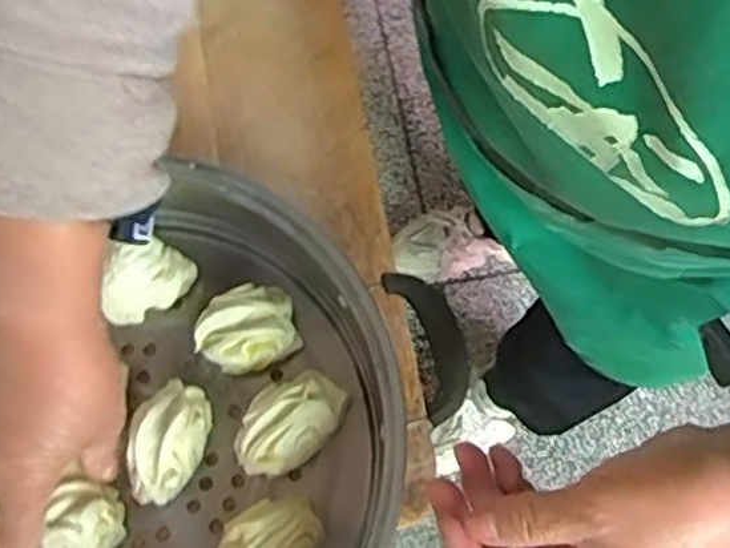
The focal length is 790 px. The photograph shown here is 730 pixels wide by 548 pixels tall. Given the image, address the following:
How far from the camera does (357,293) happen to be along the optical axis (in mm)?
435

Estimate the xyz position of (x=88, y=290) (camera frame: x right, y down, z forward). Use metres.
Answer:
(-0.120, 0.007, 0.346)

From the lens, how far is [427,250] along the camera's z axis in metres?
1.28

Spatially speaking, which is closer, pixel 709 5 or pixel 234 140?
pixel 709 5

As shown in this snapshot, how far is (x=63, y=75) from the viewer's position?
29.6 cm

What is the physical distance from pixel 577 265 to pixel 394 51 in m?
0.95

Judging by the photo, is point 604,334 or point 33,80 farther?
point 604,334

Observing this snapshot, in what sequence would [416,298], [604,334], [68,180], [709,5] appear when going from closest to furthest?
[709,5]
[68,180]
[416,298]
[604,334]

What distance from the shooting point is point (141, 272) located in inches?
18.67

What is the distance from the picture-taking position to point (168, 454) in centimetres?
43.3

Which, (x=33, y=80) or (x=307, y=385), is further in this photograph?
(x=307, y=385)

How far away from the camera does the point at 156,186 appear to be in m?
0.35

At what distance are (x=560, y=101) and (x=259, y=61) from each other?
322 mm

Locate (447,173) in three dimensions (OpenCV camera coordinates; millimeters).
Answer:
(145, -176, 1392)

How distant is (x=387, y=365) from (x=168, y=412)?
4.96 inches

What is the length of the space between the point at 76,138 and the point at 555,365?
0.72 m

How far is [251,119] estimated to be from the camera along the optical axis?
553 mm

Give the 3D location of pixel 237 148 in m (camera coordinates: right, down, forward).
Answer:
(-0.088, -0.086, 0.546)

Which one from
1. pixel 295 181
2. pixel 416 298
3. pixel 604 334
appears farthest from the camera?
pixel 604 334

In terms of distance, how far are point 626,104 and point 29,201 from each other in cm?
22.4

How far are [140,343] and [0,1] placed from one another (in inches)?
9.94

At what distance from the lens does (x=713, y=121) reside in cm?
23.4

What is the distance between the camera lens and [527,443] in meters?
1.25
